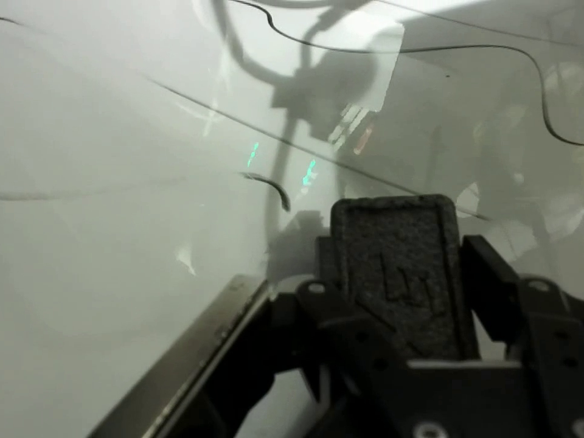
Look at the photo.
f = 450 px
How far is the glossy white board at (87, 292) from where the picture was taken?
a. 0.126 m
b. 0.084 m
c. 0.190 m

c

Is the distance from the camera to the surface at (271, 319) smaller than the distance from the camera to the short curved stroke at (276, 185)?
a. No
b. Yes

b

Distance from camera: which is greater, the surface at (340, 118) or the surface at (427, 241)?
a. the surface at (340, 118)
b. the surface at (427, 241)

a

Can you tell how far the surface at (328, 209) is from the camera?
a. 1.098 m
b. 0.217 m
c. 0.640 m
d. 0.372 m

b

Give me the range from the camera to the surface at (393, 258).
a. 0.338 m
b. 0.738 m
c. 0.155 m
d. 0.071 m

c

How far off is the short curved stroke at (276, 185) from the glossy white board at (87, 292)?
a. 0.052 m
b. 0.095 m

b

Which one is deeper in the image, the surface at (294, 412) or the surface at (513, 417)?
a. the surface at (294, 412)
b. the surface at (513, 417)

a

